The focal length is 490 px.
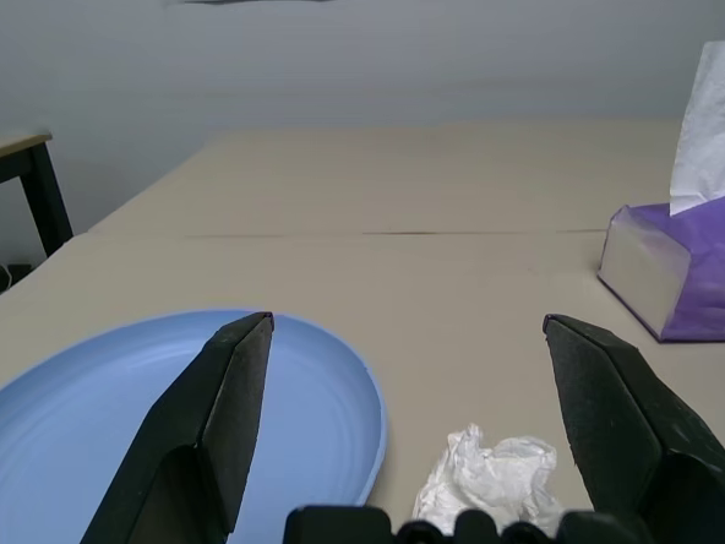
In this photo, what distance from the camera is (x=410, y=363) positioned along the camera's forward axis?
0.289m

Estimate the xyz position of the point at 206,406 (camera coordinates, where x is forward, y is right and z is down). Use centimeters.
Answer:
(8.2, -2.6, 2.3)

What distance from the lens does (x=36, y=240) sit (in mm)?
1702

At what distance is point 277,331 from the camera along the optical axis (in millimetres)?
290

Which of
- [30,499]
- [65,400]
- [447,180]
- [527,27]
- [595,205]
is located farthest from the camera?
[527,27]

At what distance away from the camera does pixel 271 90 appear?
1.362 metres

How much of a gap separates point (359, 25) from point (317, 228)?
98.5 centimetres

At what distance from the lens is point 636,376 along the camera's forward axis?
0.285 ft

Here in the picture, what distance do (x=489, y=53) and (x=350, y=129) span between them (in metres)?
0.556

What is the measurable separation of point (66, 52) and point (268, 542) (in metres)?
1.597

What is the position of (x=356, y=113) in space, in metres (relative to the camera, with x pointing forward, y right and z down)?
(1.370, -0.015, -0.450)

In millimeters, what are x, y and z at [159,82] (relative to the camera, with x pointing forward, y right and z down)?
(1377, -579, -542)

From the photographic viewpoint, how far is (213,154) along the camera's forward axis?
811mm

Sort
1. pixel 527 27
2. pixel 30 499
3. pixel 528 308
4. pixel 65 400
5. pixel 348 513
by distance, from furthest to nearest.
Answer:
pixel 527 27
pixel 528 308
pixel 65 400
pixel 30 499
pixel 348 513

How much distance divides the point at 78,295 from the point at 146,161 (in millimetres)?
1263

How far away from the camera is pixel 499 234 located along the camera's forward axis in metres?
0.463

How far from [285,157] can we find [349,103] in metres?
0.661

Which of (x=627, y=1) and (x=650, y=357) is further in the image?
(x=627, y=1)

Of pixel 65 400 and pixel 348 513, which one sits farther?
pixel 65 400

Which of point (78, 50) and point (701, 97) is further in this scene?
point (78, 50)

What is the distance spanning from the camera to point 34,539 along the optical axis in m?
0.186

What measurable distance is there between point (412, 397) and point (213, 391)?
0.626 ft

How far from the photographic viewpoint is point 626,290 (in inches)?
13.24
